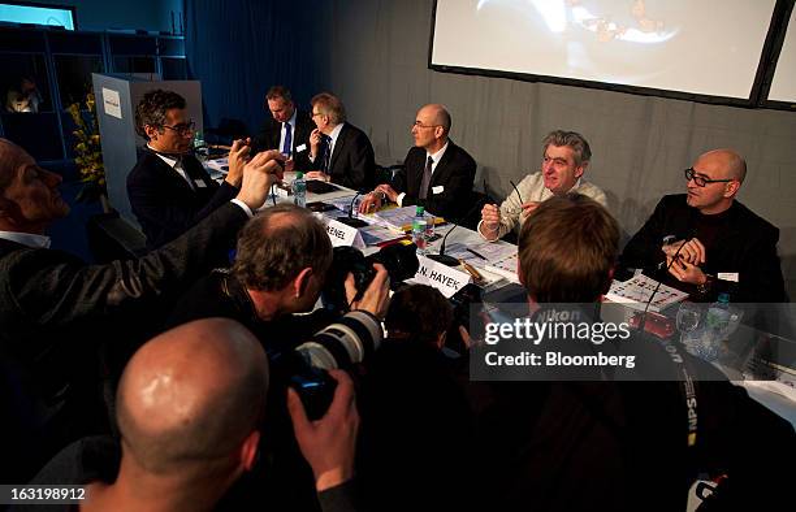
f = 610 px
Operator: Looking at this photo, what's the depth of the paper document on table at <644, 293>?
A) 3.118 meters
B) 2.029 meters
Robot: B) 2.029 meters
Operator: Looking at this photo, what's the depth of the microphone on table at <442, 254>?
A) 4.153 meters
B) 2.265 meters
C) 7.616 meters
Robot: B) 2.265 meters
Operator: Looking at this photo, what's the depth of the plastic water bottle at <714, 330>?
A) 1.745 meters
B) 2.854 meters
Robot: A) 1.745 meters
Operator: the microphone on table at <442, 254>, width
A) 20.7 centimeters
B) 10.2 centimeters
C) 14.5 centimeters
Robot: B) 10.2 centimeters
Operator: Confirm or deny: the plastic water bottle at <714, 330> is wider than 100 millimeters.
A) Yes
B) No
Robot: B) No
